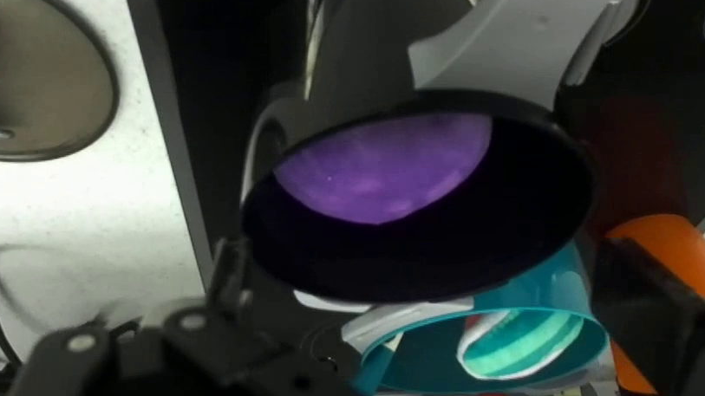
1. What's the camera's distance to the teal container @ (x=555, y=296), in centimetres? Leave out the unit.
26.8
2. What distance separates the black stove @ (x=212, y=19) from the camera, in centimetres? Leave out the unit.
23.3
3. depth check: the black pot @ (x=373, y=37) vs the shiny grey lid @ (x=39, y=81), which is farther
shiny grey lid
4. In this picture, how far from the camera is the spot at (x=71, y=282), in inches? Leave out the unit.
16.0
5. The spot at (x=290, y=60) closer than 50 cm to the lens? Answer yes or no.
yes
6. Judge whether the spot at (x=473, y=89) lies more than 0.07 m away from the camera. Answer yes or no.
yes
